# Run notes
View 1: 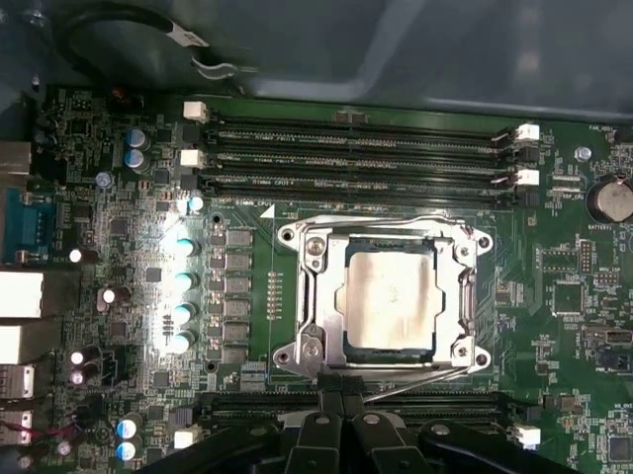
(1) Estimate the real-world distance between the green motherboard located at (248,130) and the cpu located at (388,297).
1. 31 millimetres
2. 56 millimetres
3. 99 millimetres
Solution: 3
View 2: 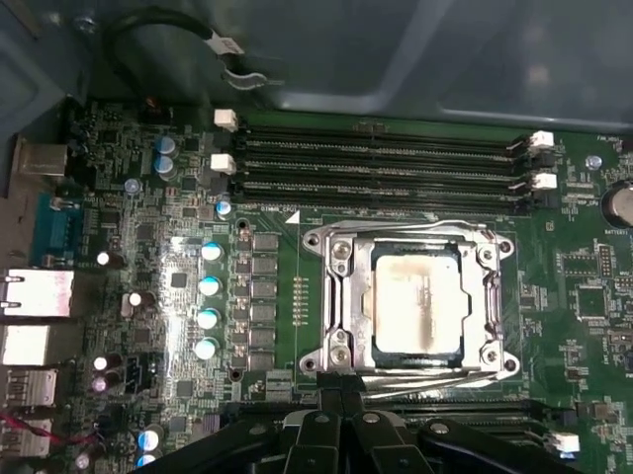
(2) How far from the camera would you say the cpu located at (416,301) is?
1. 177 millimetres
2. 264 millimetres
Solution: 1
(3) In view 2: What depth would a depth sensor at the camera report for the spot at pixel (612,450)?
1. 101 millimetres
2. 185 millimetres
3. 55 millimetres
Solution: 2
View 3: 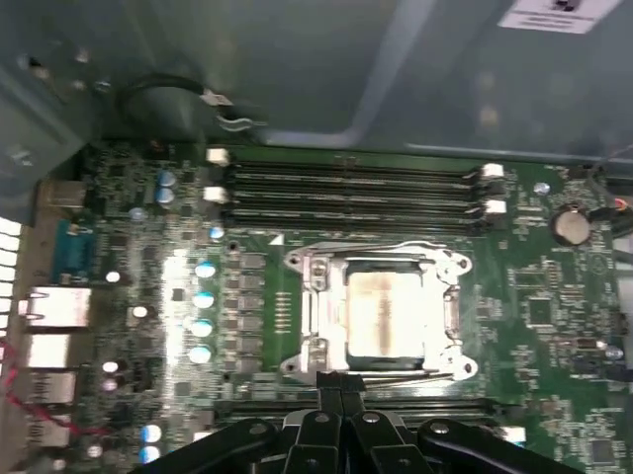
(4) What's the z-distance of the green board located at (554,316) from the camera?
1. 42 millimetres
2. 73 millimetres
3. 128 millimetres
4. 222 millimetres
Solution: 4
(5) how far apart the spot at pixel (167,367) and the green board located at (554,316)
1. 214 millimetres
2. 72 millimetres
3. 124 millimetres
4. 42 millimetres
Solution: 1
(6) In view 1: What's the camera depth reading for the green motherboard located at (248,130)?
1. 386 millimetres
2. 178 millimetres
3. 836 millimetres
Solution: 2
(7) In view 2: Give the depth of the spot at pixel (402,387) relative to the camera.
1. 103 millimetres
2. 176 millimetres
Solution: 2
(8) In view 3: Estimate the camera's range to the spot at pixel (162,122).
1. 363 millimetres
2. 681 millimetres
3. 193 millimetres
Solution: 3
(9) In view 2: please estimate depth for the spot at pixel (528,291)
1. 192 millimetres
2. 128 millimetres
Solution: 1
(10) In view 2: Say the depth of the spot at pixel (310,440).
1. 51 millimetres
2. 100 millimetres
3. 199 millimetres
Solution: 2
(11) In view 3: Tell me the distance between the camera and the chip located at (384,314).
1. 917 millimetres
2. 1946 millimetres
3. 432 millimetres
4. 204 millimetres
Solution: 4
